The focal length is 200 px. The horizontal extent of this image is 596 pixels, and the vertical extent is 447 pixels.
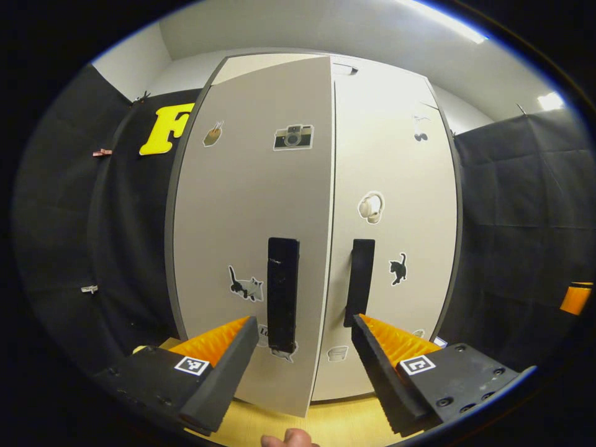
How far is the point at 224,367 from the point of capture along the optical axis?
0.071 m

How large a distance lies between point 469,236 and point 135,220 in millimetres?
1312

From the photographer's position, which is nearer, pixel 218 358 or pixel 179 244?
pixel 218 358

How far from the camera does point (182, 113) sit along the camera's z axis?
0.698 m

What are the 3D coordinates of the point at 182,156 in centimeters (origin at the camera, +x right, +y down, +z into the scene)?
(-19.7, -12.9, 28.0)

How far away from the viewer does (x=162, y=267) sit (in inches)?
26.73

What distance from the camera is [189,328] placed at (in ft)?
0.866

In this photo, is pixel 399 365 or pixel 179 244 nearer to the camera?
pixel 399 365

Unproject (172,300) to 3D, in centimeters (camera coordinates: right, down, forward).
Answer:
(-22.1, 15.0, 27.3)

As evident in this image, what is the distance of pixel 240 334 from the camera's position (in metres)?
0.114

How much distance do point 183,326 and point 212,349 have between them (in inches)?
10.73

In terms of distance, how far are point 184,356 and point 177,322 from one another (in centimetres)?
28.8

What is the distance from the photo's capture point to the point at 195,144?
269 mm

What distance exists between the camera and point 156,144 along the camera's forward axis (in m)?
0.677

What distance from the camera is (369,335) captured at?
0.106 metres

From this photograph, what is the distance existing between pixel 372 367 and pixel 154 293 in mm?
933

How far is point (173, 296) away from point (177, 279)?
0.146 feet

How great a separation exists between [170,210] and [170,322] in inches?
30.43

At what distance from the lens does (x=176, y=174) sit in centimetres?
27.8

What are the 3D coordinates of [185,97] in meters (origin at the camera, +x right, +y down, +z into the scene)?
(-0.591, -0.740, 0.706)
